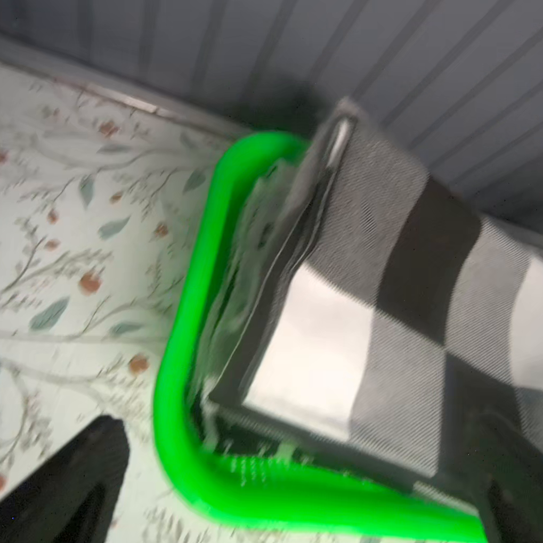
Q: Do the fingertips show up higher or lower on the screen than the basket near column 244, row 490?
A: higher
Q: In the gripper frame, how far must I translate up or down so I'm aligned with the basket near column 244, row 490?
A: down: 13.2 cm
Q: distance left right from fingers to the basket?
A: left: 2.7 cm
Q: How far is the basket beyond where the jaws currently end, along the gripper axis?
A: ~5.9 cm
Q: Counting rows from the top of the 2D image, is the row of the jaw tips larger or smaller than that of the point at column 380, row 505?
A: smaller
